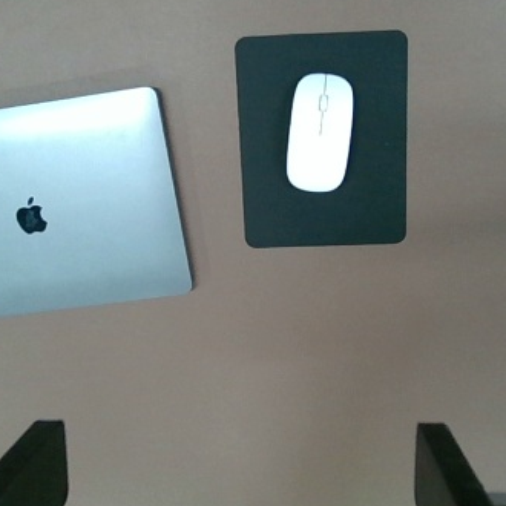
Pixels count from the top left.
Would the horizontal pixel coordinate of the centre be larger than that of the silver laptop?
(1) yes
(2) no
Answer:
(1)
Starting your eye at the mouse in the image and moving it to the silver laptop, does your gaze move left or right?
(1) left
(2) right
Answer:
(1)
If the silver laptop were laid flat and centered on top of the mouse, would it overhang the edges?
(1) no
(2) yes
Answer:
(2)
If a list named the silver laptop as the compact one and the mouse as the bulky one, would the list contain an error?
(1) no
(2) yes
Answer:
(2)
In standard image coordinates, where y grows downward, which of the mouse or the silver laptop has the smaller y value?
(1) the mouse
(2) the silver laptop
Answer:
(1)
